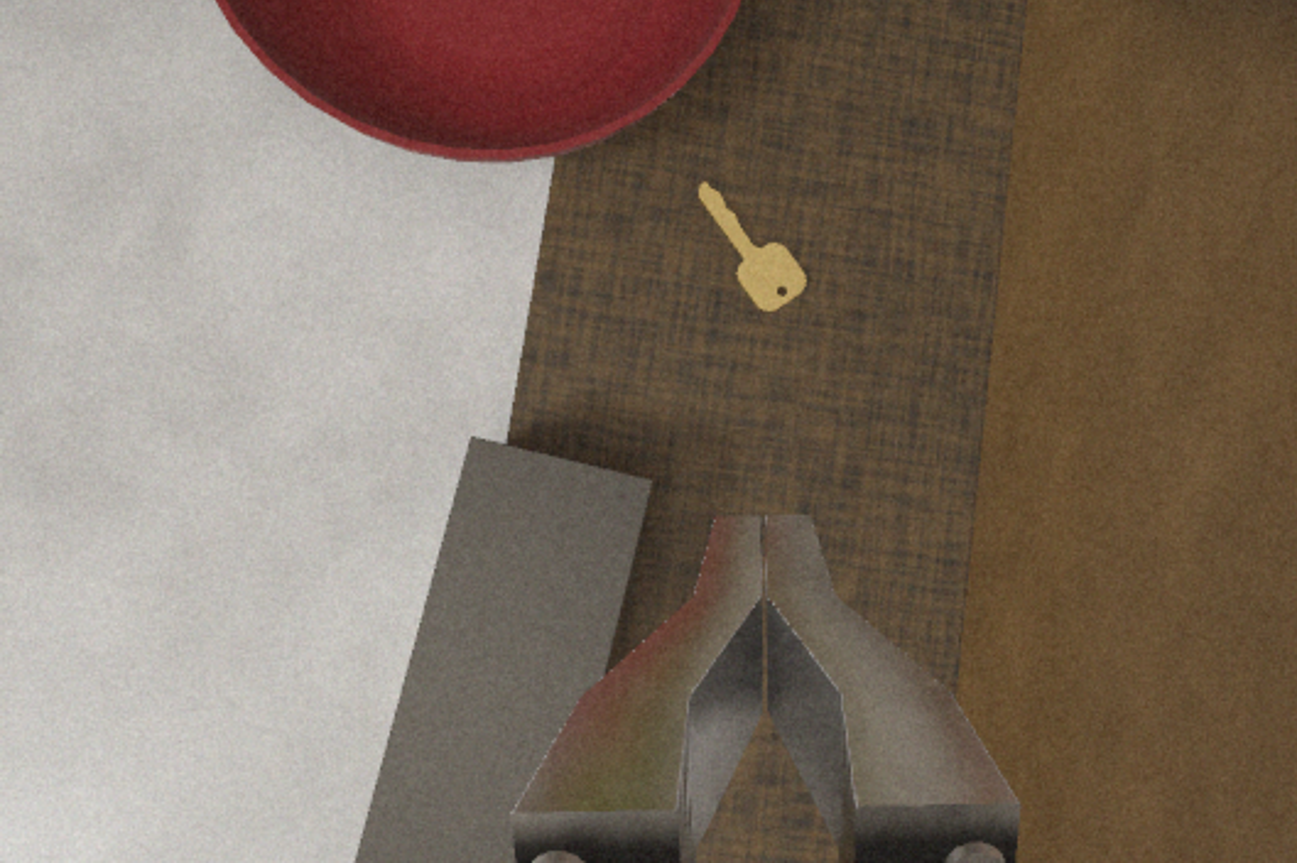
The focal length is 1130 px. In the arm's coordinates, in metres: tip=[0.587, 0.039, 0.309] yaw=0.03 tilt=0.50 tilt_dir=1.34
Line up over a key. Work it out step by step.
Key: pixel (756, 263)
Spot straight below the gripper: (664, 553)
Error right in the picture ≈ 0.035 m
Error up in the picture ≈ 0.109 m
Picture right, in the arm's axes = (cos(yaw), sin(yaw)) = (cos(0.03), sin(0.03)) = (1.000, 0.030)
Picture up, in the arm's axes = (-sin(yaw), cos(yaw)) = (-0.030, 1.000)
Move = error right × picture right + error up × picture up = 0.035 × (1.000, 0.030) + 0.109 × (-0.030, 1.000) = (0.032, 0.110) m
Target = tip + move = (0.587, 0.039) + (0.032, 0.110) = (0.619, 0.149) m
Distance to move = √(0.032² + 0.110²) = 0.115 m
Lined up before the move (within 0.02 m)? 0.115 ≥ 0.02, so no
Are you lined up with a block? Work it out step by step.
Block: pixel (501, 648)
Spot straight below the gripper: (664, 553)
Error right in the picture ≈ -0.053 m
Error up in the picture ≈ -0.026 m
Picture right, in the arm's axes = (cos(yaw), sin(yaw)) = (cos(0.03), sin(0.03)) = (1.000, 0.030)
Picture up, in the arm's axes = (-sin(yaw), cos(yaw)) = (-0.030, 1.000)
Move = error right × picture right + error up × picture up = -0.053 × (1.000, 0.030) + (-0.026) × (-0.030, 1.000) = (-0.052, -0.028) m
Target = tip + move = (0.587, 0.039) + (-0.052, -0.028) = (0.535, 0.011) m
Distance to move = √((-0.052)² + (-0.028)²) = 0.059 m
Lined up (within 0.02 m)? 0.059 ≥ 0.02, so no
